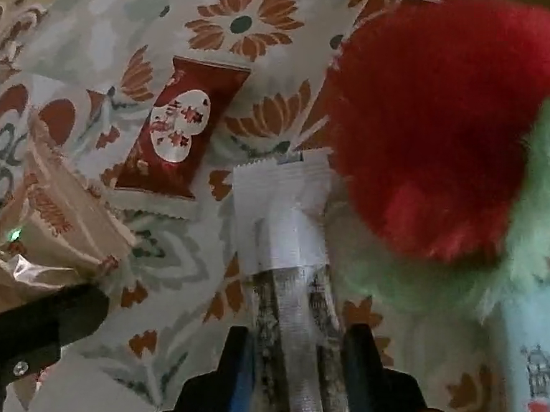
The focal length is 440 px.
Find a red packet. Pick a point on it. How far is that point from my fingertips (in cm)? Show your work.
Where the fingertips would meet: at (300, 346), depth ≈ 12.9 cm
Red packet: at (168, 150), depth ≈ 14.3 cm
Forward = object depth − fingertip depth = 14.3 − 12.9 = 1.4 cm
Right of the fingertips ≈ -4.4 cm
Down from the fingertips ≈ -6.2 cm
Total distance = √(forward² + right² + down²) = √(1.4² + (-4.4)² + (-6.2)²) = 7.7 cm
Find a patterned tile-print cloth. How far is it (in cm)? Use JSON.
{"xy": [73, 36], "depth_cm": 20.0}
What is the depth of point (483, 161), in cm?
8.4
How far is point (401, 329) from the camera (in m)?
0.130
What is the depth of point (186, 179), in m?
0.149
